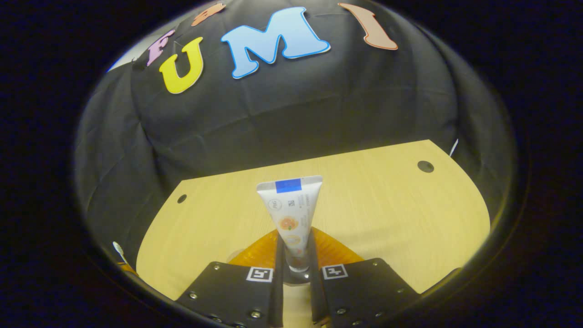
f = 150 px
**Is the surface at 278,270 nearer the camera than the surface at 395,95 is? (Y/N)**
Y

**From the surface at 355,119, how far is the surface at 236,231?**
51.4 cm

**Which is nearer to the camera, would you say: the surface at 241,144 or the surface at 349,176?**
The surface at 349,176

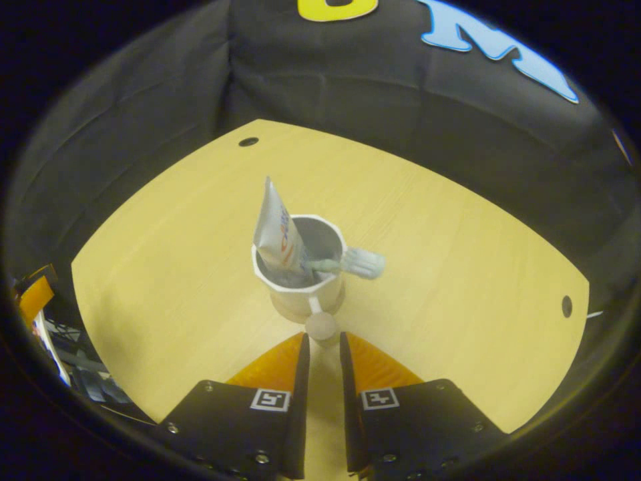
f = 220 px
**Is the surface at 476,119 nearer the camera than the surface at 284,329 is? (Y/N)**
N

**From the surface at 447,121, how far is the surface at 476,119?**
7.2 cm

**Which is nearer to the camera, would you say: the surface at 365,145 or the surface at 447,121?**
The surface at 447,121

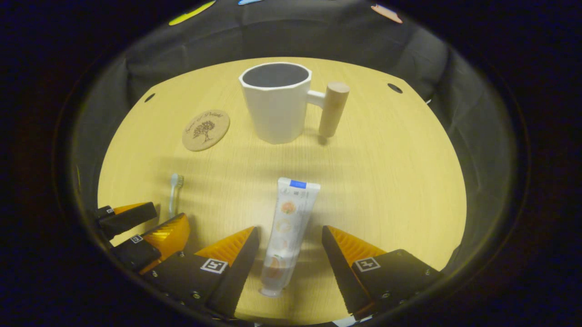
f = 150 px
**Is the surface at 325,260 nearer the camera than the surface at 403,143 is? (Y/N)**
Y

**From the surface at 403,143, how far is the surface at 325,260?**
25.5 cm

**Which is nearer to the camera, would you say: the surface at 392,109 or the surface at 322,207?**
The surface at 322,207

